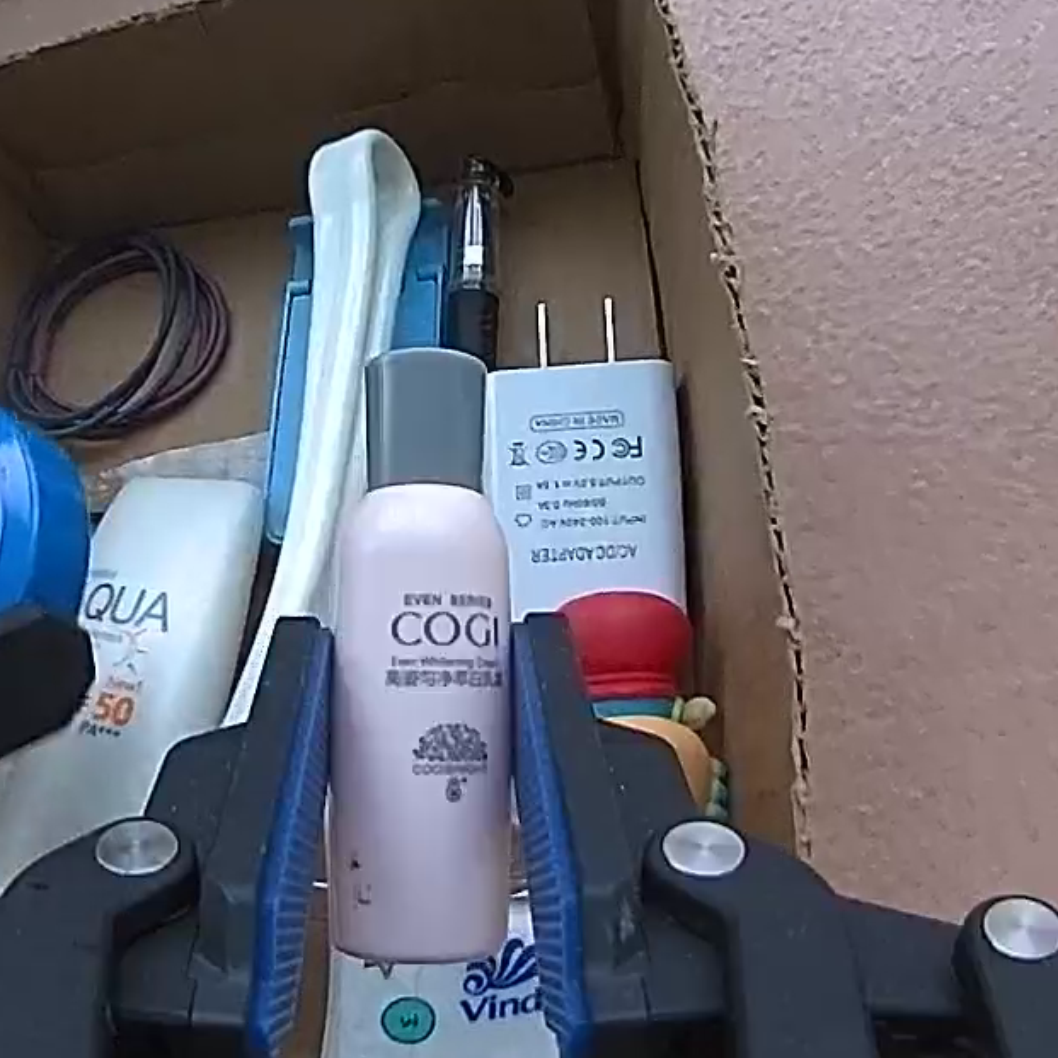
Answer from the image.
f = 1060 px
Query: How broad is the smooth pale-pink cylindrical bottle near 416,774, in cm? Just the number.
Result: 1.8
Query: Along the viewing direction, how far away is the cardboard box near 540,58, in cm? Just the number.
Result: 21.6
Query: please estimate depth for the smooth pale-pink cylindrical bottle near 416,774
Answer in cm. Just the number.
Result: 10.7
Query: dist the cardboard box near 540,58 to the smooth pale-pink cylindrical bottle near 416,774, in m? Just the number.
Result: 0.157
